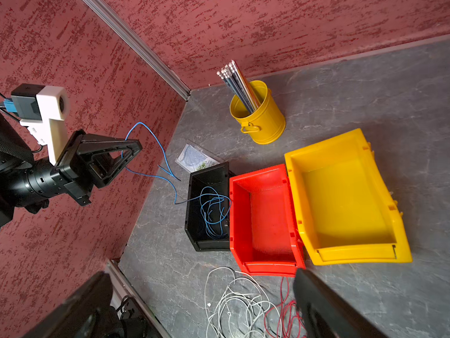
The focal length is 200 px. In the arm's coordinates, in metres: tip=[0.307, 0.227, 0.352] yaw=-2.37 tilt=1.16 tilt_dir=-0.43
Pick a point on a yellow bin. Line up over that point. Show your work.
Yellow bin: pixel (262, 124)
Spot straight below the gripper: (334, 300)
Offset right in the image ~ -0.031 m
Offset up in the image ~ 0.314 m
Image right, in the arm's axes = (cos(yaw), sin(yaw)) = (cos(-2.37), sin(-2.37)) = (-0.717, -0.697)
Image up, in the arm's axes = (-sin(yaw), cos(yaw)) = (0.697, -0.717)
Move = offset right * image right + offset up * image up = -0.031 * (-0.717, -0.697) + 0.314 * (0.697, -0.717) = (0.241, -0.204) m
Target = tip + move = (0.307, 0.227) + (0.241, -0.204) = (0.548, 0.023) m
Distance to move = sqrt(0.241**2 + (-0.204)**2) = 0.316 m
Already lined up (within 0.02 m)? 0.316 >= 0.02, so no
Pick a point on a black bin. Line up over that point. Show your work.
Black bin: pixel (213, 177)
Spot straight below the gripper: (334, 300)
Offset right in the image ~ -0.190 m
Offset up in the image ~ 0.257 m
Image right, in the arm's axes = (cos(yaw), sin(yaw)) = (cos(-2.37), sin(-2.37)) = (-0.717, -0.697)
Image up, in the arm's axes = (-sin(yaw), cos(yaw)) = (0.697, -0.717)
Move = offset right * image right + offset up * image up = -0.190 * (-0.717, -0.697) + 0.257 * (0.697, -0.717) = (0.315, -0.052) m
Target = tip + move = (0.307, 0.227) + (0.315, -0.052) = (0.622, 0.175) m
Distance to move = sqrt(0.315**2 + (-0.052)**2) = 0.319 m
Already lined up (within 0.02 m)? 0.319 >= 0.02, so no
